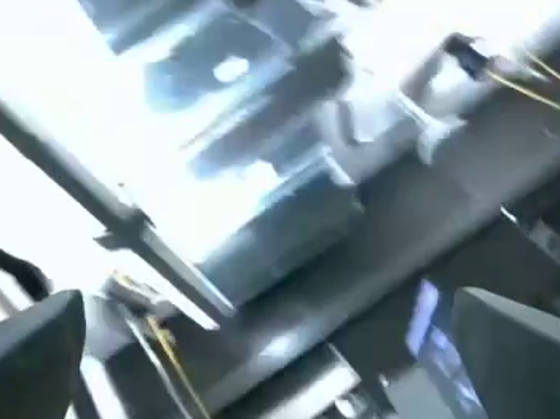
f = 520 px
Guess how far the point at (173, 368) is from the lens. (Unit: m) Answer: ~3.689 m.
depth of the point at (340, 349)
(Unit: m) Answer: ~3.798 m.
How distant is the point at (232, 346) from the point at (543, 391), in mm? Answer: ~3865 mm.
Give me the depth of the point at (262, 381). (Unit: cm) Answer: ~367.2 cm.
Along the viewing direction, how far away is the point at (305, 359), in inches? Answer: ~149.9 in.
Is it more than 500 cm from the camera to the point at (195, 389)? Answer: Nope.
